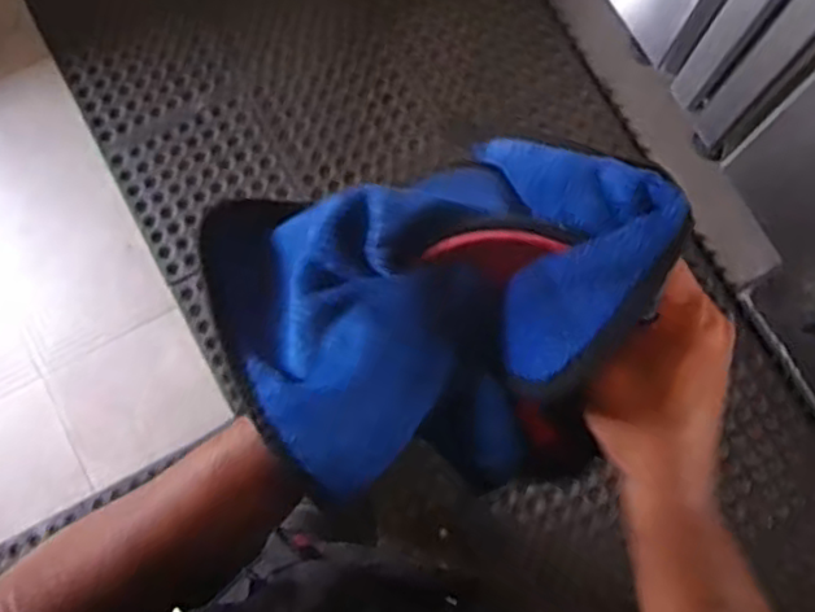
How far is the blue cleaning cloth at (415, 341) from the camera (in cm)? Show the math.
Endpoints: (201, 231), (689, 231)
Actual span: about 24.1 cm
Span in the image = 689 - 201 = 488 px
Focal length: about 820 px
Distance = focal length * actual span / span in the image = 820 * 24.1 / 488 = 40.5 cm
